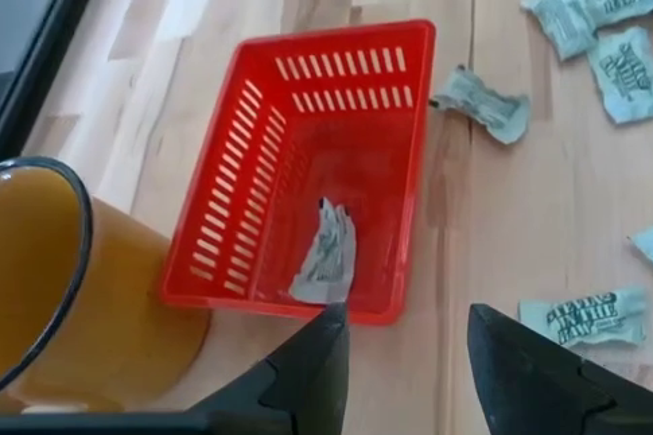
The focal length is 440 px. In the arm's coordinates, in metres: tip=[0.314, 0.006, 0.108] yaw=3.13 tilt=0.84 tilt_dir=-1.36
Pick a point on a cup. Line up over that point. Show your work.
Cup: at (3, 270)
Spot straight below the gripper: (447, 387)
Gap right in the picture: about -0.212 m
Gap up in the picture: about 0.055 m
Picture right, in the arm's axes = (cos(yaw), sin(yaw)) = (cos(3.13), sin(3.13)) = (-1.000, 0.012)
Picture up, in the arm's axes = (-sin(yaw), cos(yaw)) = (-0.012, -1.000)
Move = gap right * picture right + gap up * picture up = -0.212 * (-1.000, 0.012) + 0.055 * (-0.012, -1.000) = (0.211, -0.058) m
Goal = tip + move = (0.314, 0.006) + (0.211, -0.058) = (0.525, -0.052) m
Length of the move = sqrt(0.211^2 + (-0.058)^2) = 0.219 m
Lined up to begin with (within 0.02 m)? 0.219 >= 0.02, so no
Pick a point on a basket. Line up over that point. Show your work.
Basket: at (326, 160)
Spot straight below the gripper: (447, 387)
Gap right in the picture: about -0.061 m
Gap up in the picture: about 0.131 m
Picture right, in the arm's axes = (cos(yaw), sin(yaw)) = (cos(3.13), sin(3.13)) = (-1.000, 0.012)
Picture up, in the arm's axes = (-sin(yaw), cos(yaw)) = (-0.012, -1.000)
Move = gap right * picture right + gap up * picture up = -0.061 * (-1.000, 0.012) + 0.131 * (-0.012, -1.000) = (0.059, -0.132) m
Goal = tip + move = (0.314, 0.006) + (0.059, -0.132) = (0.373, -0.126) m
Length of the move = sqrt(0.059^2 + (-0.132)^2) = 0.145 m
Lined up to begin with (within 0.02 m)? 0.145 >= 0.02, so no
